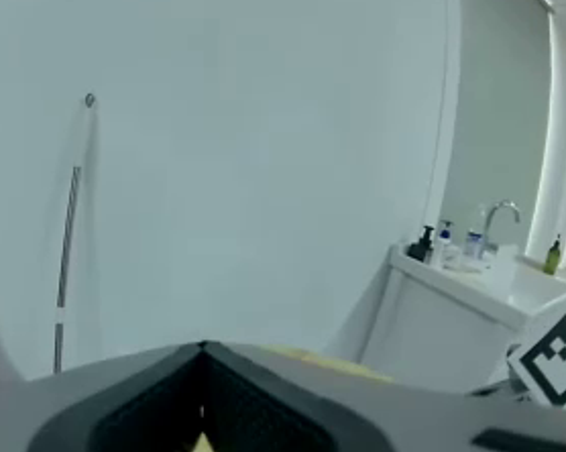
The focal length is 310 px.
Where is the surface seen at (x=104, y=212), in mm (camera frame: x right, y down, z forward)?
(-429, -27, 661)

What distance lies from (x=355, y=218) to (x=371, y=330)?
1.508 feet

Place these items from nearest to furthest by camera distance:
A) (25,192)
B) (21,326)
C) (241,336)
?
(25,192), (21,326), (241,336)

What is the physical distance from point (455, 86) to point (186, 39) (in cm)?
100.8

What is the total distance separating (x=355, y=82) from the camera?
2.900 ft

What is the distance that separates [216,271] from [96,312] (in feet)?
1.150

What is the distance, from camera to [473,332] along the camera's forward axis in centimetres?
85.4

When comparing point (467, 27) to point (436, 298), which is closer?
point (436, 298)

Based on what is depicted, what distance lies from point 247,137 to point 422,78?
0.692m

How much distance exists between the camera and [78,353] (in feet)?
2.352

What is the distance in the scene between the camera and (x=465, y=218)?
4.301 feet

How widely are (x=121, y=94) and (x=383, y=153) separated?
0.806 meters

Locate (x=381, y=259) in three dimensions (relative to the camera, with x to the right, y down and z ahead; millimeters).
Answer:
(351, 120, 1113)

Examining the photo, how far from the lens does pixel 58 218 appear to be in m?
0.613

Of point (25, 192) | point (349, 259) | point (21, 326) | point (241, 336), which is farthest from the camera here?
point (349, 259)

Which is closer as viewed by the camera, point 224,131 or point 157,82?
point 157,82

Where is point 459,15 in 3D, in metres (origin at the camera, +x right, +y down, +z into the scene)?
(0.747, -0.800, 1.040)

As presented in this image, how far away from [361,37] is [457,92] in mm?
500

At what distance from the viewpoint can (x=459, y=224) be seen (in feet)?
4.260

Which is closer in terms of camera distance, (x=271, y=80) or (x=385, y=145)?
(x=271, y=80)

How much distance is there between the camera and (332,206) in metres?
0.955

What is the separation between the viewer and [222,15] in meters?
0.663

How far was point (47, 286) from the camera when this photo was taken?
640 millimetres
